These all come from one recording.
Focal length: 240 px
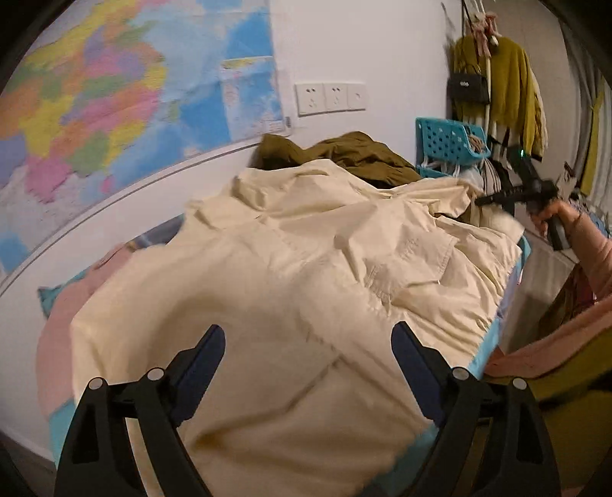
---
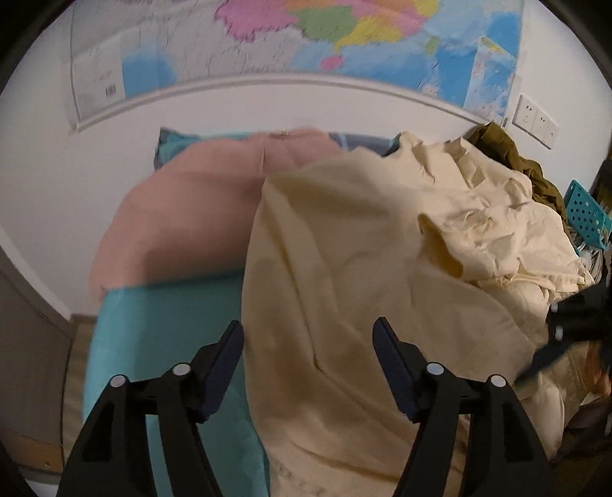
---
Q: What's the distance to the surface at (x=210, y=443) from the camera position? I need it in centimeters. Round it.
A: ~13 cm
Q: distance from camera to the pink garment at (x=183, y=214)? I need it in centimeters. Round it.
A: ~22 cm
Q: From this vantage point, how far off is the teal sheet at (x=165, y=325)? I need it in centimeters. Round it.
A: ~19 cm
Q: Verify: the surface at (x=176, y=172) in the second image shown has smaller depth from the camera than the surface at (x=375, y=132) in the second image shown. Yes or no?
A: Yes
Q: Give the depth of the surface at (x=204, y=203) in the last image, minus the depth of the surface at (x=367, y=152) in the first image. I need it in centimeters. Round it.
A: -26 cm
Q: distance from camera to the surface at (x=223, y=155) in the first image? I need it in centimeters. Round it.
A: ~44 cm
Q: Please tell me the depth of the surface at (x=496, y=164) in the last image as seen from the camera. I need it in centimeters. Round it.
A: ~29 cm
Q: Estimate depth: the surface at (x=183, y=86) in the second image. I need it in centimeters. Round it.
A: ~28 cm
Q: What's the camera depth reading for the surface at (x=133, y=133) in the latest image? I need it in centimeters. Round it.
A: ~32 cm
